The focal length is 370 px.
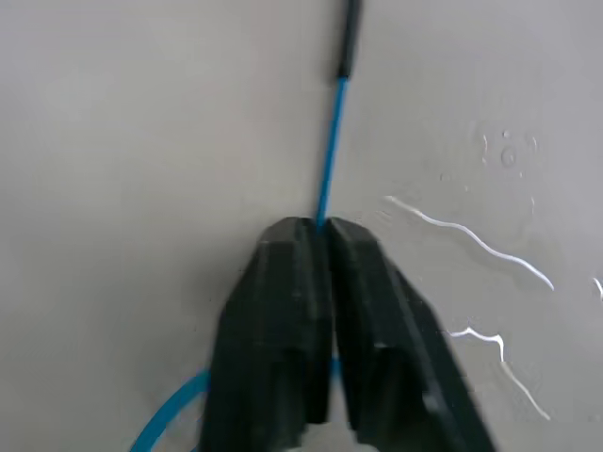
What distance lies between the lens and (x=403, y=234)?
0.349 ft

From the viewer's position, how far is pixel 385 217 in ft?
0.347

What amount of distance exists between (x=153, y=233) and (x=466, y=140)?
0.092 metres

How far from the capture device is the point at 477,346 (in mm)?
108

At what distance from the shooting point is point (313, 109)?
0.318 ft

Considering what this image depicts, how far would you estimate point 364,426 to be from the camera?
0.069 meters

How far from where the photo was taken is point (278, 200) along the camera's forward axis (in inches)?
3.80

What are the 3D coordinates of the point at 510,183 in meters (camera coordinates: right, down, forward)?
(0.063, -0.013, 0.109)

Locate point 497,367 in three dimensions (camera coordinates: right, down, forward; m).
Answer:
(0.058, 0.041, 0.107)

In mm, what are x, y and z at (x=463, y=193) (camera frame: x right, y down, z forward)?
(48, -10, 108)

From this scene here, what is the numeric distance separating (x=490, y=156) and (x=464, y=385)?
0.246 feet

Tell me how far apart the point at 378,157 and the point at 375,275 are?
47 mm

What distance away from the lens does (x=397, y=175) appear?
106 mm

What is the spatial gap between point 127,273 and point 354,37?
0.277ft

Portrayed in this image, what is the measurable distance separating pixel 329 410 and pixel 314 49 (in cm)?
8.5

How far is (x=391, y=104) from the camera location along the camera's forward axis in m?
0.105

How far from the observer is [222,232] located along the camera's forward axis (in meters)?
0.095
